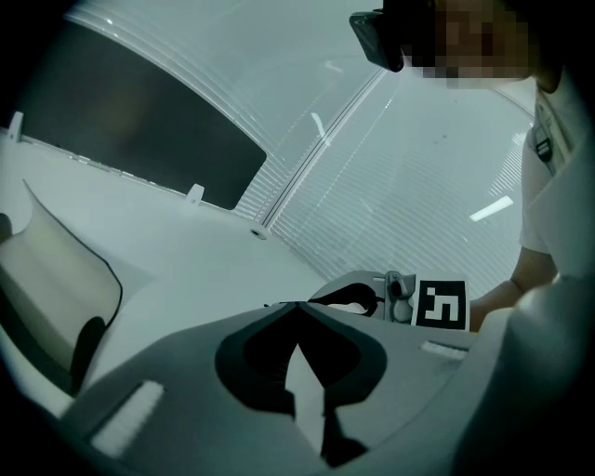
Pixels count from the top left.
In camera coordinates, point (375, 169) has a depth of 52.5 centimeters.
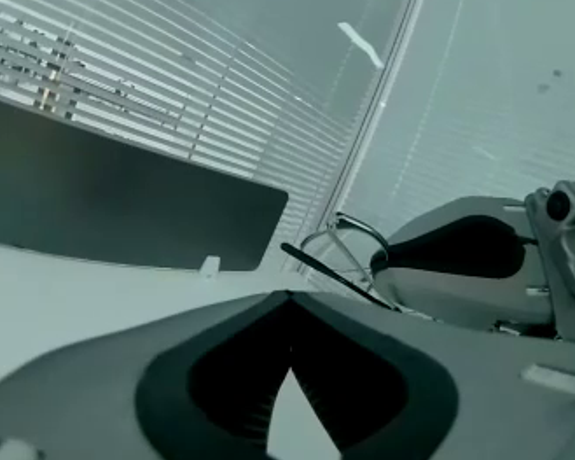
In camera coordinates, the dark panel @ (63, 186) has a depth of 36.6 centimeters.
